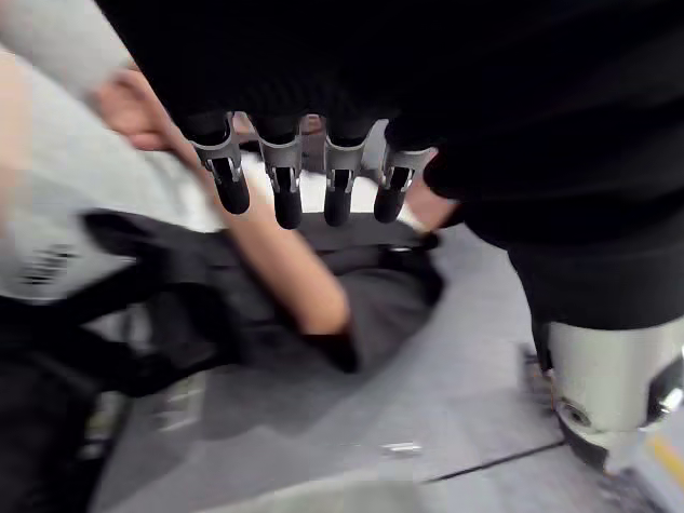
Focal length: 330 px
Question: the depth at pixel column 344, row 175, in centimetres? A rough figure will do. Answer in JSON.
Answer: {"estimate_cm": 19}

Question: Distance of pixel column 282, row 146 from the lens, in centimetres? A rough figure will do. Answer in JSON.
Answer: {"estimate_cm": 15}

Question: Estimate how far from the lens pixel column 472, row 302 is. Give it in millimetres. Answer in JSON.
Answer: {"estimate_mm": 732}

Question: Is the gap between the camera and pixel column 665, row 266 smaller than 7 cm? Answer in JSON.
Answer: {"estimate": false}

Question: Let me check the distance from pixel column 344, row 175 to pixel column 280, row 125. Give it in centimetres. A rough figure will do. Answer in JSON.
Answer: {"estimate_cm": 6}

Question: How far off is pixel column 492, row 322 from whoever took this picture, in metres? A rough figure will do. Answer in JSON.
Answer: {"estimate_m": 0.67}

